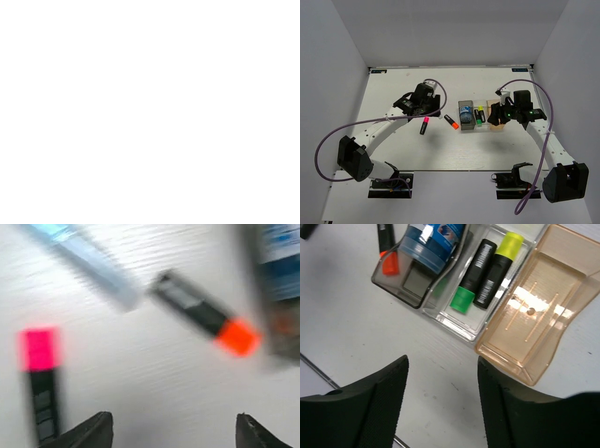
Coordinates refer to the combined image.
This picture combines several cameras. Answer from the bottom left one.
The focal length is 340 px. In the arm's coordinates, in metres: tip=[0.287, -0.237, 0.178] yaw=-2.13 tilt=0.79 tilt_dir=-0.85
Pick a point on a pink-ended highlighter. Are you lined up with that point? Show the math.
Pink-ended highlighter: pixel (43, 374)
Spot straight below the gripper: (130, 376)
Offset right in the image ≈ -0.072 m
Offset up in the image ≈ 0.006 m
Image right, in the arm's axes = (cos(yaw), sin(yaw)) = (cos(-2.13), sin(-2.13)) = (-0.531, -0.848)
Image up, in the arm's axes = (-sin(yaw), cos(yaw)) = (0.848, -0.531)
Move = offset right · image right + offset up · image up = -0.072 · (-0.531, -0.848) + 0.006 · (0.848, -0.531) = (0.043, 0.058) m
Target = tip + move = (0.287, -0.237) + (0.043, 0.058) = (0.330, -0.179) m
Distance to move = √(0.043² + 0.058²) = 0.072 m
Lined up (within 0.02 m)? 0.072 ≥ 0.02, so no
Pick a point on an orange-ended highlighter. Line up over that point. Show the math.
Orange-ended highlighter: pixel (201, 313)
Spot straight below the gripper: (130, 376)
Offset right in the image ≈ 0.060 m
Offset up in the image ≈ 0.055 m
Image right, in the arm's axes = (cos(yaw), sin(yaw)) = (cos(-2.13), sin(-2.13)) = (-0.531, -0.848)
Image up, in the arm's axes = (-sin(yaw), cos(yaw)) = (0.848, -0.531)
Move = offset right · image right + offset up · image up = 0.060 · (-0.531, -0.848) + 0.055 · (0.848, -0.531) = (0.015, -0.080) m
Target = tip + move = (0.287, -0.237) + (0.015, -0.080) = (0.302, -0.317) m
Distance to move = √(0.015² + (-0.080)²) = 0.081 m
Lined up already (within 0.02 m)? 0.081 ≥ 0.02, so no
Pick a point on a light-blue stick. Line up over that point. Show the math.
Light-blue stick: pixel (75, 244)
Spot straight below the gripper: (130, 376)
Offset right in the image ≈ -0.043 m
Offset up in the image ≈ 0.108 m
Image right, in the arm's axes = (cos(yaw), sin(yaw)) = (cos(-2.13), sin(-2.13)) = (-0.531, -0.848)
Image up, in the arm's axes = (-sin(yaw), cos(yaw)) = (0.848, -0.531)
Move = offset right · image right + offset up · image up = -0.043 · (-0.531, -0.848) + 0.108 · (0.848, -0.531) = (0.114, -0.021) m
Target = tip + move = (0.287, -0.237) + (0.114, -0.021) = (0.401, -0.258) m
Distance to move = √(0.114² + (-0.021)²) = 0.116 m
Lined up already (within 0.02 m)? 0.116 ≥ 0.02, so no
